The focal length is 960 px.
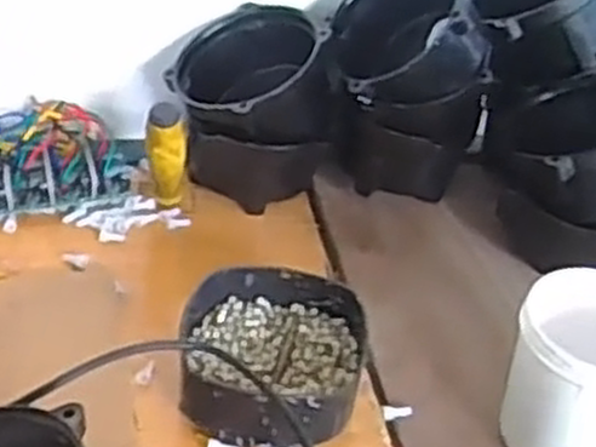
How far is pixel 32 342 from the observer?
0.68 metres

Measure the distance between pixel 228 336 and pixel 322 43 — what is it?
0.840 ft

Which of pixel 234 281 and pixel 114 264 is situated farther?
pixel 114 264

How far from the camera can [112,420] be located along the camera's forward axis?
614 mm

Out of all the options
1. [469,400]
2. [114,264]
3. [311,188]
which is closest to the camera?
[469,400]

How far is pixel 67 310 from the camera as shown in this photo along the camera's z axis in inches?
27.96

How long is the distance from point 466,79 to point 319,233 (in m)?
0.18

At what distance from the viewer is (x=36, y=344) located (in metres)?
0.68

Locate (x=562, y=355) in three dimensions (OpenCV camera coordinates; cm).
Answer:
(15.5, 7.7, 56.9)

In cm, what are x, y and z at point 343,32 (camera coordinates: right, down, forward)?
(3.9, -16.3, 81.3)

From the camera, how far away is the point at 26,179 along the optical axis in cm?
80.0

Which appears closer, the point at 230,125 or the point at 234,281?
the point at 234,281

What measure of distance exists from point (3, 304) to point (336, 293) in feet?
0.79

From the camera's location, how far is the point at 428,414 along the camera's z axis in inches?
25.97

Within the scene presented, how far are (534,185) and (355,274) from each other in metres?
0.16

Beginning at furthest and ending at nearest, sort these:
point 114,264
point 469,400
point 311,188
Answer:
point 311,188
point 114,264
point 469,400

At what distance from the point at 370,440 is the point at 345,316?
8.5 centimetres

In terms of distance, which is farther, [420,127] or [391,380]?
[420,127]

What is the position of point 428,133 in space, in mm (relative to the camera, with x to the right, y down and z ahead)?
(107, -74, 788)

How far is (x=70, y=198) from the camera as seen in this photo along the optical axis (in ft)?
2.62

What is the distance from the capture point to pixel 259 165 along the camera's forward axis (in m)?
0.81

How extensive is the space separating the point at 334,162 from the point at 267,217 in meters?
0.10

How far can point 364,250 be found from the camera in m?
0.81
